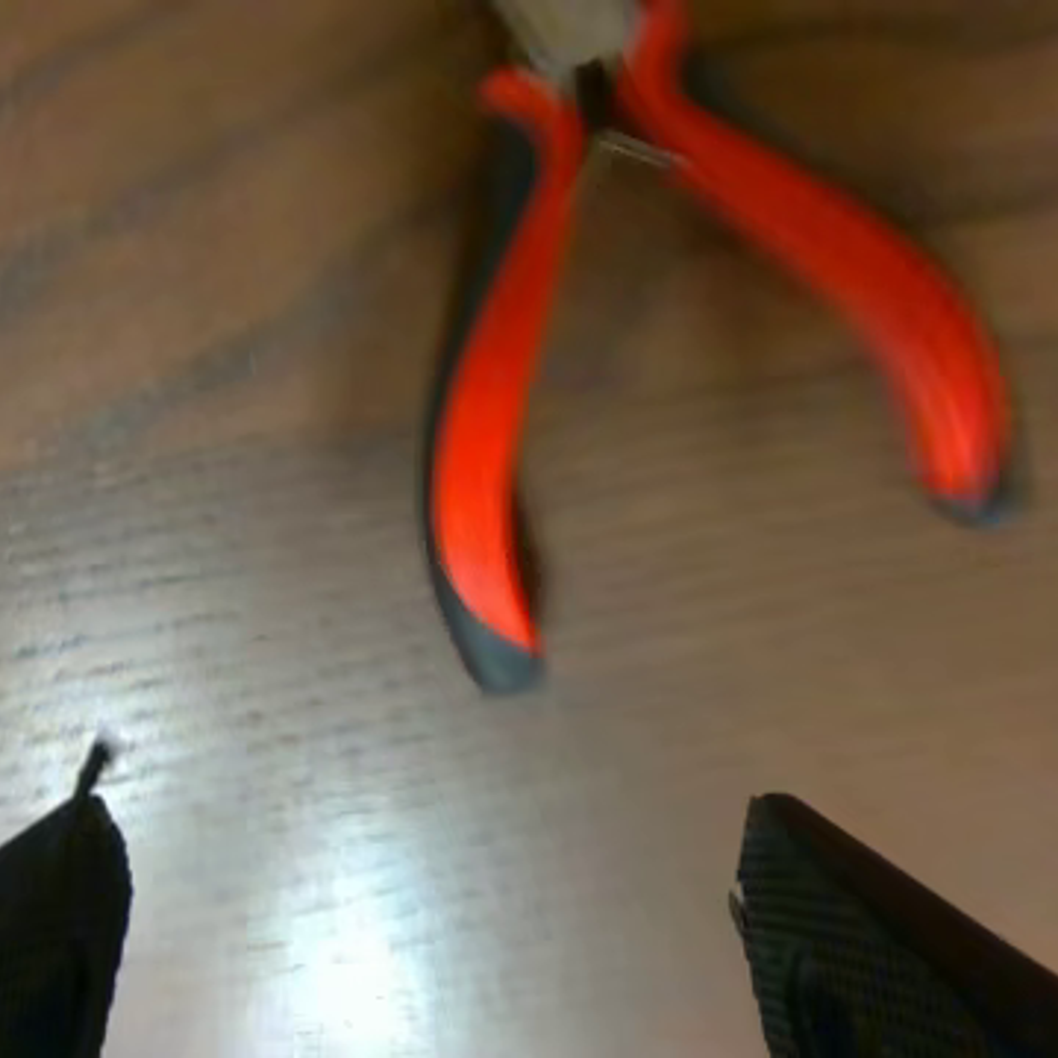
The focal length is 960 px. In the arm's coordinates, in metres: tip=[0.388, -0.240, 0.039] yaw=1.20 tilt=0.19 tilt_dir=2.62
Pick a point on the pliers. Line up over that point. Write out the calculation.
Pliers: pixel (601, 86)
Going straight down, the gripper lands at: (417, 678)
Error right in the picture ≈ 0.021 m
Error up in the picture ≈ 0.080 m
Picture right, in the arm's axes = (cos(yaw), sin(yaw)) = (cos(1.20), sin(1.20)) = (0.362, 0.932)
Picture up, in the arm's axes = (-sin(yaw), cos(yaw)) = (-0.932, 0.362)
Move = error right × picture right + error up × picture up = 0.021 × (0.362, 0.932) + 0.080 × (-0.932, 0.362) = (-0.067, 0.049) m
Goal = tip + move = (0.388, -0.240) + (-0.067, 0.049) = (0.321, -0.191) m
Length of the move = √((-0.067)² + 0.049²) = 0.083 m
Already lined up (within 0.02 m)? 0.083 ≥ 0.02, so no
